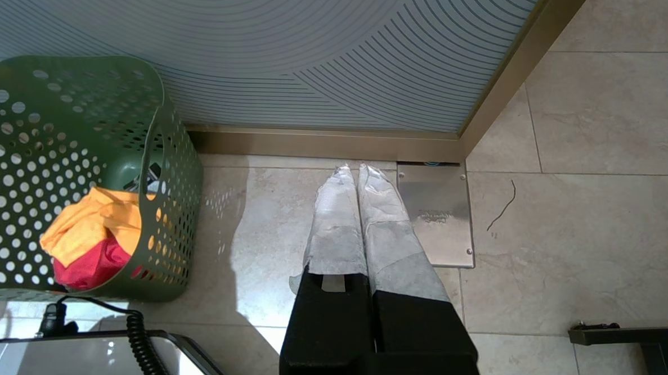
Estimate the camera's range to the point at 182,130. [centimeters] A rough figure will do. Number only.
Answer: 62
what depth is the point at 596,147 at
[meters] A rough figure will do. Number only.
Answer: 0.84
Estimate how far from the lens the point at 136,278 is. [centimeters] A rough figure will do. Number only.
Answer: 50
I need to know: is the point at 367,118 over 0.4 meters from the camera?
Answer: Yes
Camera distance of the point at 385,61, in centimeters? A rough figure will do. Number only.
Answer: 54
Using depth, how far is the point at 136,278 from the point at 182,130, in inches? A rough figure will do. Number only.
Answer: 10
